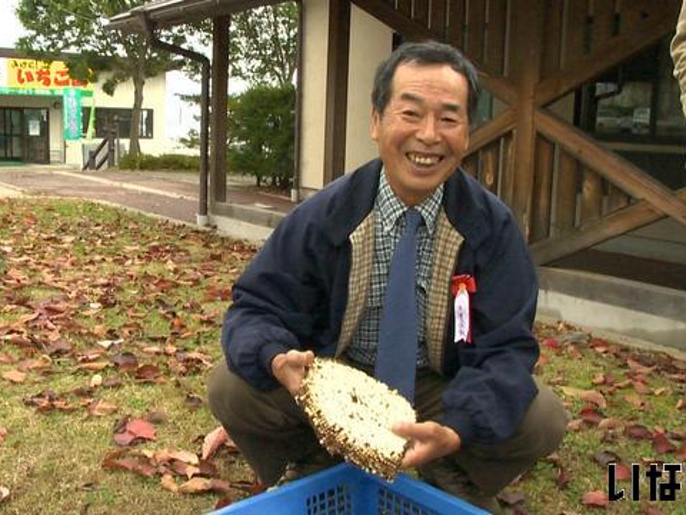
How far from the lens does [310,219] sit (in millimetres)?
2368

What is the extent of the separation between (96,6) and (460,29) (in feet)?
68.1

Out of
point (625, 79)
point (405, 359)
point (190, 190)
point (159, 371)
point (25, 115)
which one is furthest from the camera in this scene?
point (25, 115)

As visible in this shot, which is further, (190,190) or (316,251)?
(190,190)

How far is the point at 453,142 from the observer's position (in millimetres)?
2176

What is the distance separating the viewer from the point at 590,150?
511 centimetres

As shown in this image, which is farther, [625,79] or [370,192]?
[625,79]

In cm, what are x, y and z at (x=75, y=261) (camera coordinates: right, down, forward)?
(-234, 3, 735)

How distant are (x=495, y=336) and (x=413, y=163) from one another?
0.52 m

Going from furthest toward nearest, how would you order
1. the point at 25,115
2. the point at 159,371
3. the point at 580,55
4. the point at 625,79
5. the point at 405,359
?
the point at 25,115, the point at 625,79, the point at 580,55, the point at 159,371, the point at 405,359

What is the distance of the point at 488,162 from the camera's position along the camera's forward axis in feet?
19.4

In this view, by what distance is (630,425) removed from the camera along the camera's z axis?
3479 millimetres

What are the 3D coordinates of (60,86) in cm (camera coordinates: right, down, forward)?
(-1040, -630, 3099)

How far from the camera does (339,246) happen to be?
2.34m

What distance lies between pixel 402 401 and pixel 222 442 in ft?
4.38

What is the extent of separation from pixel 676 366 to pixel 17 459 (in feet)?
10.8

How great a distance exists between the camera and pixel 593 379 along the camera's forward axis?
4.15 metres

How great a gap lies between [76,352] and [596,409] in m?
2.71

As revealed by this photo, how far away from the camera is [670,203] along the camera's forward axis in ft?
15.6

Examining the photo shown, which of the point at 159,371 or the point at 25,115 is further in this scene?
the point at 25,115

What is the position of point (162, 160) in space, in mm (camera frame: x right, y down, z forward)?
(-5422, -2898, 25083)

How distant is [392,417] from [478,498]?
21.7 inches

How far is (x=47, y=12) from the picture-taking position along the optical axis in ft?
83.5
